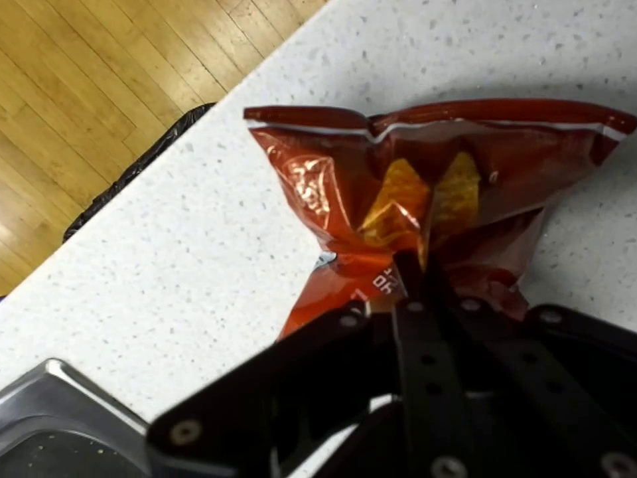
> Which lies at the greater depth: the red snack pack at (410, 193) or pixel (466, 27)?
pixel (466, 27)
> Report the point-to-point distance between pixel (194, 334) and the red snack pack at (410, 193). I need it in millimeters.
162
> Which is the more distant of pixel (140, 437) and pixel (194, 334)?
pixel (140, 437)
